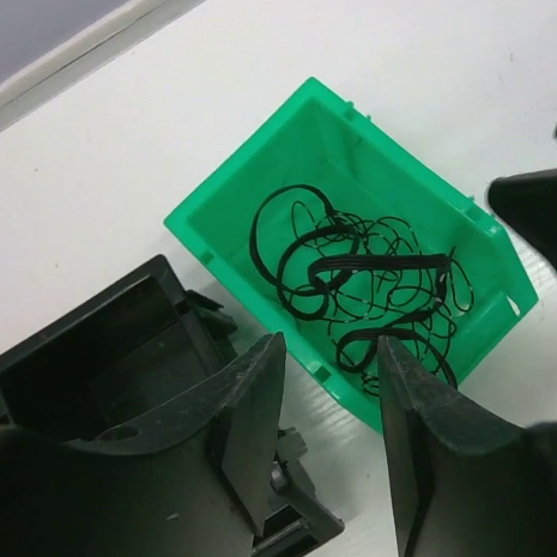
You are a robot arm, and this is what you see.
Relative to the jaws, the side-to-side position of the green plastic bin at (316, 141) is 1.3 centimeters to the left.
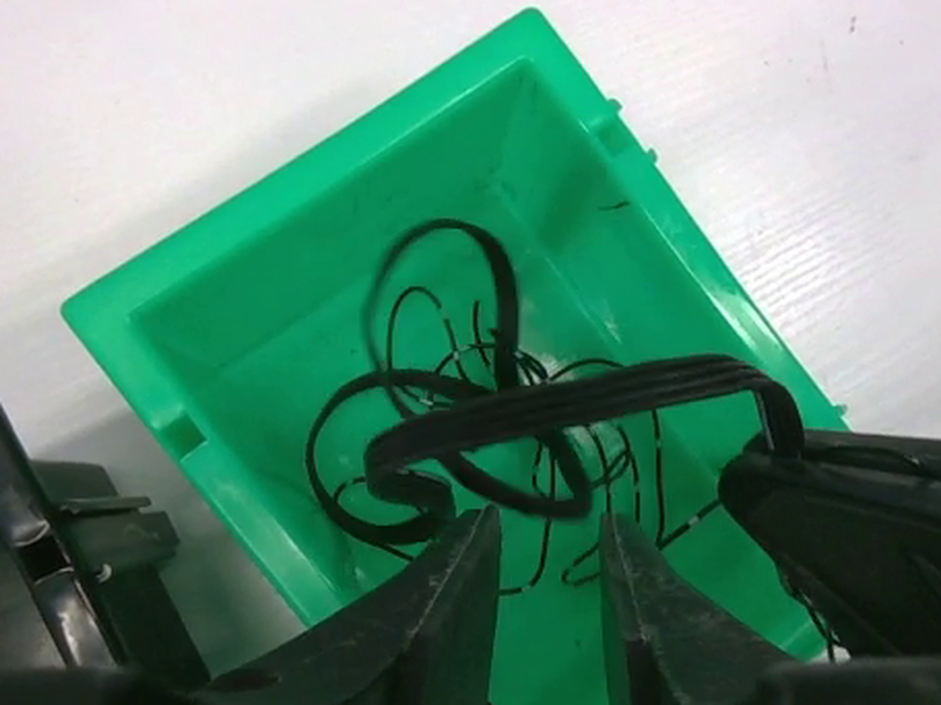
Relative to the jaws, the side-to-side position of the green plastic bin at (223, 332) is 8.4 centimeters to the left.
